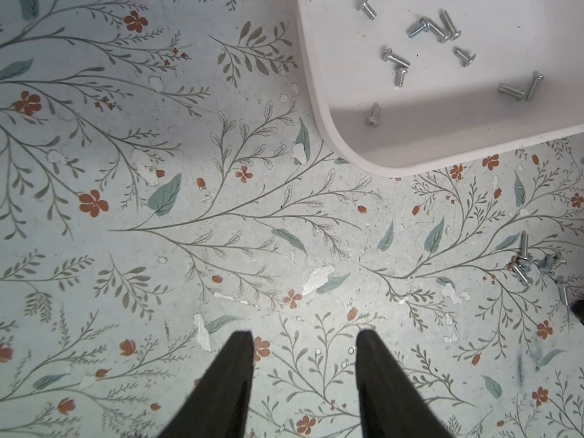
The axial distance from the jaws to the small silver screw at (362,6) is 20cm.
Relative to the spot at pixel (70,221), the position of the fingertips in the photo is lower.
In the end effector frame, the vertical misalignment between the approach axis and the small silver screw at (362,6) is 11cm up.
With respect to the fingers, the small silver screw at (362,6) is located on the right.
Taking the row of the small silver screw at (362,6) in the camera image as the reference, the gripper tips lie below it.
